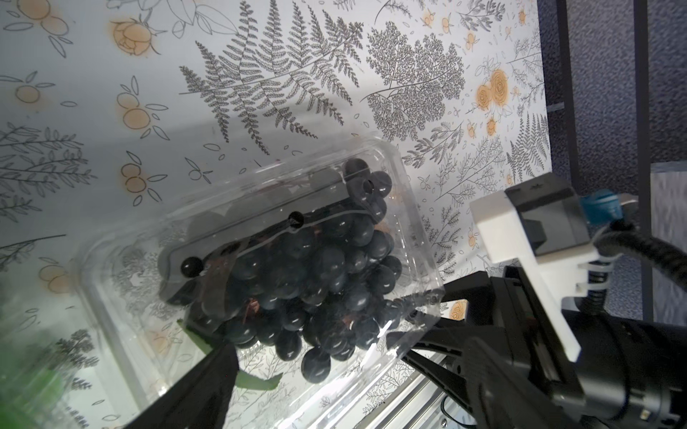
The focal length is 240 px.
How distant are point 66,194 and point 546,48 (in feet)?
2.14

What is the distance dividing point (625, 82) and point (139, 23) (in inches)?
23.75

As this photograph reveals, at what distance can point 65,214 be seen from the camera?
13.1 cm

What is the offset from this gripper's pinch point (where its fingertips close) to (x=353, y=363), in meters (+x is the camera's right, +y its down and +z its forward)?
(0.006, 0.083, 0.134)

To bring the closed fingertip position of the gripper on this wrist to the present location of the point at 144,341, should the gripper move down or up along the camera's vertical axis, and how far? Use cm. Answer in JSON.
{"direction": "down", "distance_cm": 2.5}

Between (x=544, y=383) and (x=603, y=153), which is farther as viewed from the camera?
(x=603, y=153)

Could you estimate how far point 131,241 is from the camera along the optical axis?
14.6 centimetres

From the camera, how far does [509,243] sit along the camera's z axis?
0.13 meters

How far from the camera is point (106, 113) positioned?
13.8 cm

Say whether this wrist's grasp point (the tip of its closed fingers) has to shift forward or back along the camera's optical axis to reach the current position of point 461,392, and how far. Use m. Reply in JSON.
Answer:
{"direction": "forward", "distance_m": 0.067}

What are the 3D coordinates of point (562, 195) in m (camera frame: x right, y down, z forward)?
(0.110, -0.008, 0.123)

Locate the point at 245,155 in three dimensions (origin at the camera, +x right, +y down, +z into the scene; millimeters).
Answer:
(-74, -39, 175)

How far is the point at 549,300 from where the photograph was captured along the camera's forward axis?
125mm

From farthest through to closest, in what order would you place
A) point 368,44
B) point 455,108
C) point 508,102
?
point 508,102, point 455,108, point 368,44

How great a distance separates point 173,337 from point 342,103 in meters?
0.21

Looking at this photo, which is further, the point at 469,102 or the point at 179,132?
the point at 469,102

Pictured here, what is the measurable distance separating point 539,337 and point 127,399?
0.26m

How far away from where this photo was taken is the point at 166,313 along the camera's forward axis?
0.511ft

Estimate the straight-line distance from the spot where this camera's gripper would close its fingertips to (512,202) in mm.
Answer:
114

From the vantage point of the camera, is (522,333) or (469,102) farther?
(469,102)

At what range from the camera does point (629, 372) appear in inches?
5.36

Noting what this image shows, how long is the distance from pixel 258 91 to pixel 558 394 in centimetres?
25.5

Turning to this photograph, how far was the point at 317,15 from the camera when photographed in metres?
0.20

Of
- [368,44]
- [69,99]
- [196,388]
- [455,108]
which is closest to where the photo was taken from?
[196,388]

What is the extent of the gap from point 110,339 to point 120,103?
13.0 centimetres

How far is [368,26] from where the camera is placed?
223mm

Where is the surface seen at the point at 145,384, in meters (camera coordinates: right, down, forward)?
(-0.127, 0.101, 0.152)
